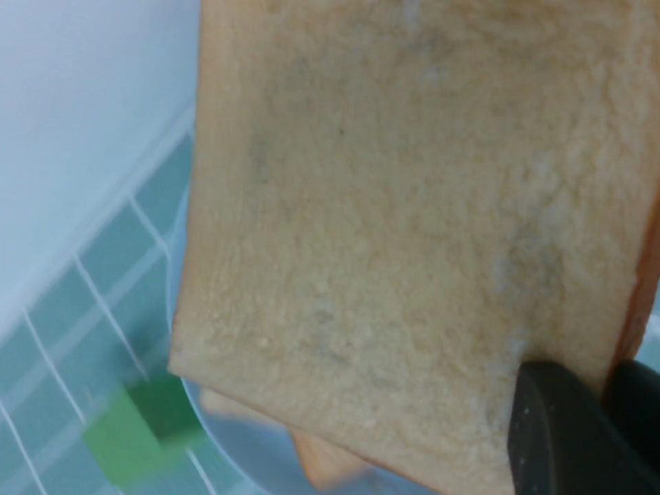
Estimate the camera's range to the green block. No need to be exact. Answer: ~0.27 m
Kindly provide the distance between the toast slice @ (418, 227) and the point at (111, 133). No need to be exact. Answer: ~0.21 m
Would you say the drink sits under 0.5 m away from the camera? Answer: not in the image
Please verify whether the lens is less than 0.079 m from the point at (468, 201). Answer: no
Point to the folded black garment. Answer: not found
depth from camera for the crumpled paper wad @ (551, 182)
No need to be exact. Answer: no crumpled paper wad in this image
